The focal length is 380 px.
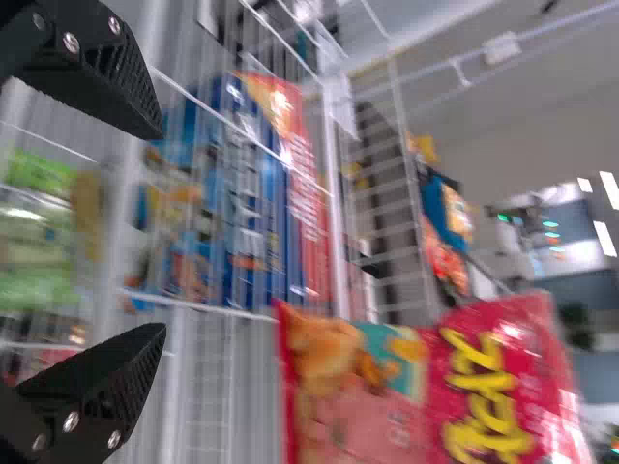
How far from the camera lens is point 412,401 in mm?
252

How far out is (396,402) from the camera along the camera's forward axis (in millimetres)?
253

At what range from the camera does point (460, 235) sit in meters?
1.475

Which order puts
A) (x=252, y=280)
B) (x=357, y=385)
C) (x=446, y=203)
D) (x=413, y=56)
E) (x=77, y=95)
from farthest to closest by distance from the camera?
(x=413, y=56) > (x=446, y=203) > (x=252, y=280) > (x=357, y=385) > (x=77, y=95)

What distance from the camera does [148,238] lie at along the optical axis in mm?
401

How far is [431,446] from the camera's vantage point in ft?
0.788

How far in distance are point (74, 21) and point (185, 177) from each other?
0.319 m

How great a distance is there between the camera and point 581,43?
4.532ft

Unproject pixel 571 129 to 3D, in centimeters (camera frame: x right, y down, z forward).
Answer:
(105.4, -41.4, 154.7)

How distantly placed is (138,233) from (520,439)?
1.253 feet

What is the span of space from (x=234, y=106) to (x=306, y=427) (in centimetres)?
32.2

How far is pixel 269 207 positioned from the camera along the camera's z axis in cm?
40.6

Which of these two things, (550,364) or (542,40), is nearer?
(550,364)

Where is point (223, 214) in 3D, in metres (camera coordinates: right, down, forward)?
(-0.092, -0.016, 0.390)

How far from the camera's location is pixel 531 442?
0.242 meters

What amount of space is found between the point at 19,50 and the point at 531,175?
6.901 feet

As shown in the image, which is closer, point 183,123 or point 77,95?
point 77,95

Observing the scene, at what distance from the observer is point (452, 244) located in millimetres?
1472

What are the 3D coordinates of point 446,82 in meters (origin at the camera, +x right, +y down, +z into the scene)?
(0.568, -0.633, 1.626)

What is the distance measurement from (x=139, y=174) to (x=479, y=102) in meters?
1.519

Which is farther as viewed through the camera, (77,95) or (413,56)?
(413,56)

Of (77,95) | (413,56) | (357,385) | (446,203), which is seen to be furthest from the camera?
(413,56)

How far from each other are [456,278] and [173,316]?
1.151m
